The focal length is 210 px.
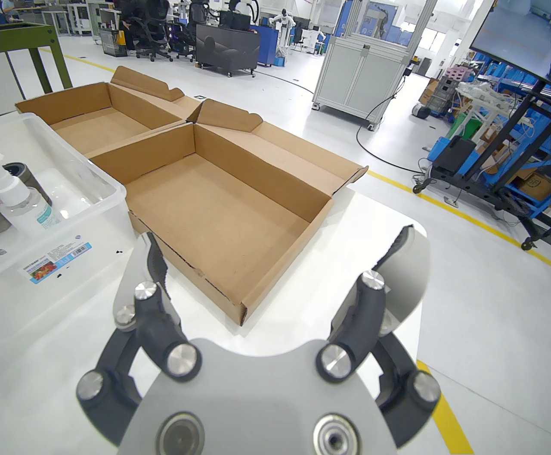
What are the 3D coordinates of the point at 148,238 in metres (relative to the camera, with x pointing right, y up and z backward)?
(-0.061, -0.010, -0.104)

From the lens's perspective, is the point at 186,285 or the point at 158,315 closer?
the point at 158,315

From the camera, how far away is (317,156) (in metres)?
0.541

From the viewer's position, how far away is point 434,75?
15.969 feet

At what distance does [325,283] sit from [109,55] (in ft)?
16.748

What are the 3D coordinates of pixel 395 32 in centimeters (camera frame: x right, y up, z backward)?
(149.1, 218.2, -220.3)

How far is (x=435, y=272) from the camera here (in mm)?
1131

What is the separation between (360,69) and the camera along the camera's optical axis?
2.215m

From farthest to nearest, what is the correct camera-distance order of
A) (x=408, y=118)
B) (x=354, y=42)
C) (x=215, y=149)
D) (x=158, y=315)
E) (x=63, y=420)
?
(x=408, y=118)
(x=354, y=42)
(x=215, y=149)
(x=63, y=420)
(x=158, y=315)

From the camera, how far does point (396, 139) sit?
8.022ft

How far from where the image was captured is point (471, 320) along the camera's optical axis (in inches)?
37.55

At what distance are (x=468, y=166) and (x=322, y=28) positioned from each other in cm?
682.0

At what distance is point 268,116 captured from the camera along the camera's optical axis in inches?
93.01

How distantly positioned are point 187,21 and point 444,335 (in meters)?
6.231

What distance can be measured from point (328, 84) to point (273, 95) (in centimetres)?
84.4

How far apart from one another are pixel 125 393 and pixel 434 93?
4935mm

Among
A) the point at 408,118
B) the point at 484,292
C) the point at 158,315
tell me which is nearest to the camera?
the point at 158,315

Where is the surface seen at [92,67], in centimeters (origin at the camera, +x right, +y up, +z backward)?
(-252.1, 217.1, -272.7)

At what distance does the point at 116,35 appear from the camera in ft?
10.878

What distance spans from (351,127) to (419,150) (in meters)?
0.832

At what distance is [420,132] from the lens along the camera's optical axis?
281.6 cm

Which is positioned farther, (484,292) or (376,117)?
(376,117)

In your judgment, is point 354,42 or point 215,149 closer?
point 215,149
